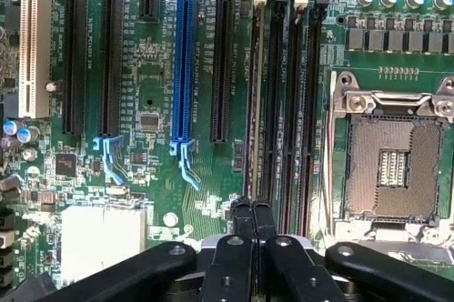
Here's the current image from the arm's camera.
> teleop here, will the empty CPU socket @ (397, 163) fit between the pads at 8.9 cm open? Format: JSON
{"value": true}
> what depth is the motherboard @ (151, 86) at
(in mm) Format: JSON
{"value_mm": 199}
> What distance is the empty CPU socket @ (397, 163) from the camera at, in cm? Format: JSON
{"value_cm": 19.3}
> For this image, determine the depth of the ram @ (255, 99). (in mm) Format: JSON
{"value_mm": 194}
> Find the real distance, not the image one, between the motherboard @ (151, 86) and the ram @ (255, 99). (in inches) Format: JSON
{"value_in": 2.3}
